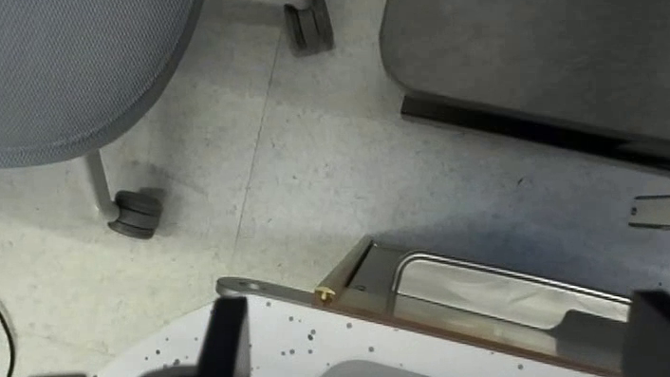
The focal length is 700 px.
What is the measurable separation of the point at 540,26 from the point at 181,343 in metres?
0.263

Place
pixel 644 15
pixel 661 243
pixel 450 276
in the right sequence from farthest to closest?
pixel 661 243, pixel 450 276, pixel 644 15

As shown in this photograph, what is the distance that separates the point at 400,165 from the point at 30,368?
23.31 inches

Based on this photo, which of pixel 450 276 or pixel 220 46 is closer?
pixel 450 276

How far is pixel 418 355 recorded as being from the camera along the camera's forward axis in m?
0.381

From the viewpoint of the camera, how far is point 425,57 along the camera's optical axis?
23.0 centimetres

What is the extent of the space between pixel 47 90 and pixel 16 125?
3.5 centimetres

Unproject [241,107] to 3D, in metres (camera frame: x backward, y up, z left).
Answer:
(-0.953, 0.109, 0.127)

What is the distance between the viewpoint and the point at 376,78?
939 mm

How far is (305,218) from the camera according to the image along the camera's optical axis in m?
0.937

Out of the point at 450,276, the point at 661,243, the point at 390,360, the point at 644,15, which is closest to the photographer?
the point at 644,15

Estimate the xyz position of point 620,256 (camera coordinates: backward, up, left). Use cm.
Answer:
(-89.3, -8.8, -36.4)

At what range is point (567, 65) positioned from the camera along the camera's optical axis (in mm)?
226

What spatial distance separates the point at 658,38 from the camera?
0.223m

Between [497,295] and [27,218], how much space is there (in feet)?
2.399

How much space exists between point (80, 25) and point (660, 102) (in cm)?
41.0

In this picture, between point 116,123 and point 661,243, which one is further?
point 661,243

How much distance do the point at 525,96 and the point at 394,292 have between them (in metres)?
0.277

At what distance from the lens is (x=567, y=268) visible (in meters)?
0.898

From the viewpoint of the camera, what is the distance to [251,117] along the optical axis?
951 millimetres

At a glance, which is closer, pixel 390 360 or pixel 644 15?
pixel 644 15

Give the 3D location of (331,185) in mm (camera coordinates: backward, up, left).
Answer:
(-936, 3, 5)

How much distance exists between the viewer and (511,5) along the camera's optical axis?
0.227m
